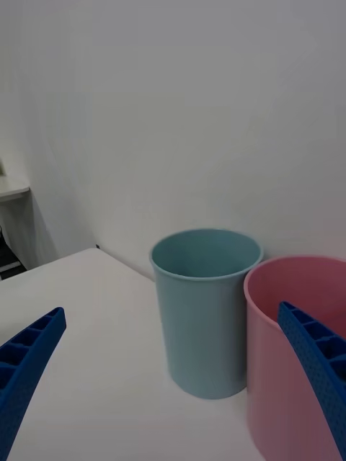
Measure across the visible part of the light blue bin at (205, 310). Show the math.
Actual size: about 26.3 cm
Opposite edges: (188, 392), (209, 229)
Size in pixels = sqrt((209 - 188)^2 + (392 - 229)^2) = 164 px
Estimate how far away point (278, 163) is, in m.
0.389
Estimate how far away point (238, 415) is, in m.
0.406
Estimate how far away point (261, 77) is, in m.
0.370
